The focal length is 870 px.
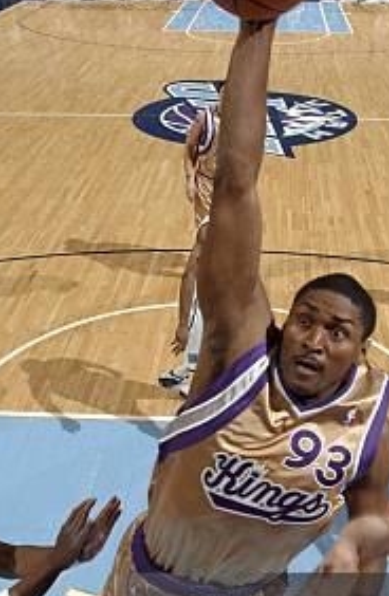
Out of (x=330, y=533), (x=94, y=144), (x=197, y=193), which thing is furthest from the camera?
(x=94, y=144)

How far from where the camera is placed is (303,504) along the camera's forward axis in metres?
2.54

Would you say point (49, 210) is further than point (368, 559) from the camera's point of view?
Yes

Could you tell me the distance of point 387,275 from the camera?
808 centimetres

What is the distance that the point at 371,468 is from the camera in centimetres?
249

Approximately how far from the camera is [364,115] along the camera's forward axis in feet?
44.6

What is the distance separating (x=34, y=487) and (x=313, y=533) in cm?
287

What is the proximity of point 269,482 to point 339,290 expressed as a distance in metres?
0.61

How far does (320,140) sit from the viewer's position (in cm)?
1231

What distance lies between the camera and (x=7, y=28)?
812 inches

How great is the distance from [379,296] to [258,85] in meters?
5.48

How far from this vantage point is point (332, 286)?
7.68ft

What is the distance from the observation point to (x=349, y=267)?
27.1ft

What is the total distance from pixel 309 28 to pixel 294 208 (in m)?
12.0

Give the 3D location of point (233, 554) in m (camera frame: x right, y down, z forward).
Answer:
(0.13, 0.84, 2.76)

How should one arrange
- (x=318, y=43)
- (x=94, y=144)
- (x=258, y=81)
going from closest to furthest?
(x=258, y=81) < (x=94, y=144) < (x=318, y=43)

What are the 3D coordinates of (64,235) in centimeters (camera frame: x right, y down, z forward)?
(-131, -61, 907)

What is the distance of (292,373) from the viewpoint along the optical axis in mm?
2395

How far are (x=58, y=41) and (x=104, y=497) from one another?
15.5 meters

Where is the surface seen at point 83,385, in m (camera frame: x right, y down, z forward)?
(-0.80, 0.64, 6.35)

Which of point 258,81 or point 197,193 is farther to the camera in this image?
point 197,193

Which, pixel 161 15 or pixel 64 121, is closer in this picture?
pixel 64 121

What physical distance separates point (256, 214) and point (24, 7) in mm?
22616
